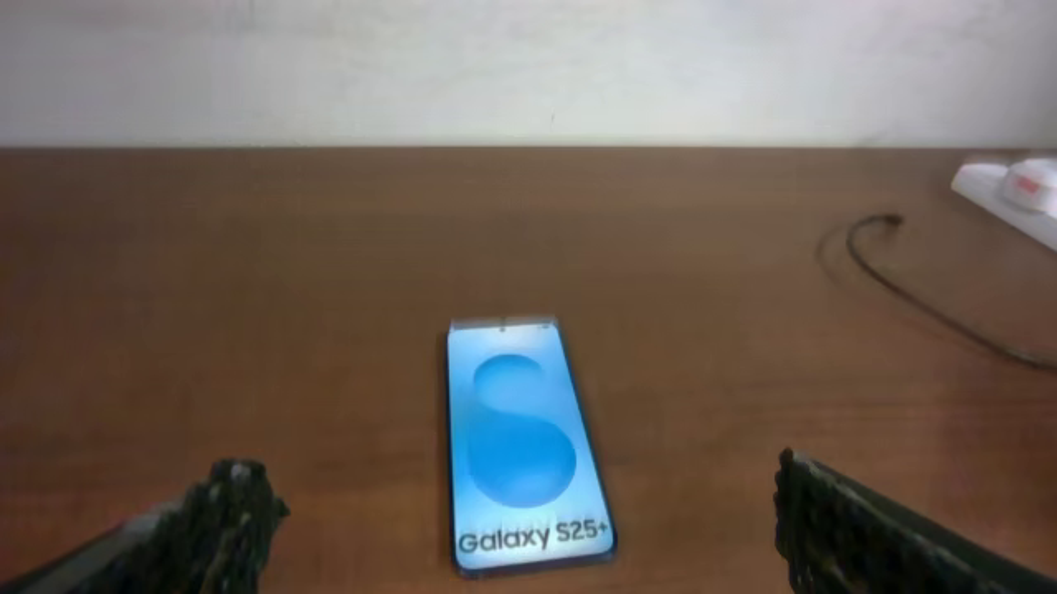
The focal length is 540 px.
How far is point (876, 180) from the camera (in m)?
0.59
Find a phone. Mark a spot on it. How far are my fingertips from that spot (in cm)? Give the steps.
Where the fingertips would meet: at (524, 488), depth ≈ 9.5 cm
Phone: at (530, 510), depth ≈ 25.6 cm
Forward = object depth - fingertip depth = 25.6 - 9.5 = 16.1 cm
Right of the fingertips ≈ 0.1 cm
Down from the fingertips ≈ 6.8 cm
Total distance = √(forward² + right² + down²) = √(16.1² + 0.1² + 6.8²) = 17.5 cm
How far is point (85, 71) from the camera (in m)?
0.52
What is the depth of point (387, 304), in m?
0.38
